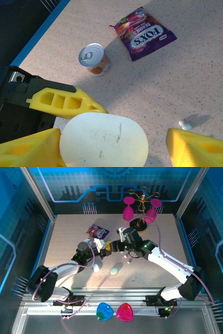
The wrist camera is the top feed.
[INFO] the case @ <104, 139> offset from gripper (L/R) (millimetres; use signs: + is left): 6
